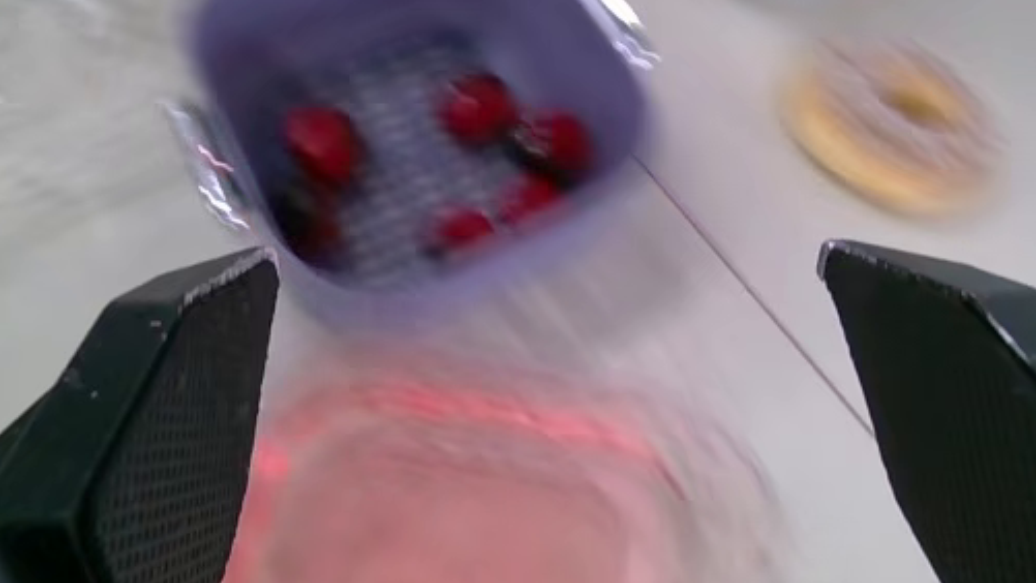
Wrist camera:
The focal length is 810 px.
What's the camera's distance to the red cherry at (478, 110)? About 32.5 cm
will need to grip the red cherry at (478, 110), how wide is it About 2.9 cm
